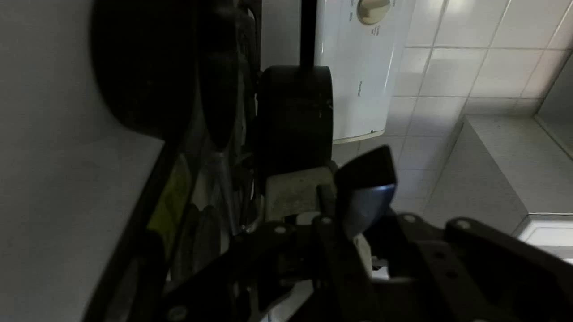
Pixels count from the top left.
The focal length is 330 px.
How far is the spot at (330,264) from where the picture was taken? Reply in plain English.
Answer:
About 9.3 centimetres.
Checking: how far is the spot at (549,111) from my camera right now? Reply in plain English.
Answer:
Roughly 69.8 centimetres from the viewpoint.
Which one is closer up, the spot at (26,294) or the spot at (558,56)? Reply in plain English.
Answer:
The spot at (26,294) sits closer.
Looking at this photo, is the spot at (34,29) or the spot at (420,54) farther from where the picture was taken? Reply in plain English.
Answer:
The spot at (420,54) sits farther back.
Can you tell how far the spot at (299,216) is from the camera? Reply in plain English.
Answer:
Around 20.7 centimetres.
how far away is the spot at (549,111) from the spot at (34,29)
Reply in plain English.
Answer:
The distance is about 87.3 centimetres.
Using depth, how far is the spot at (420,54) from the spot at (558,56)? Reply in plain English.
Answer:
About 26.2 centimetres.
What's the 3D distance the spot at (299,216) to the spot at (330,264)? Reply in plain English.
Answer:
The distance is about 11.4 centimetres.
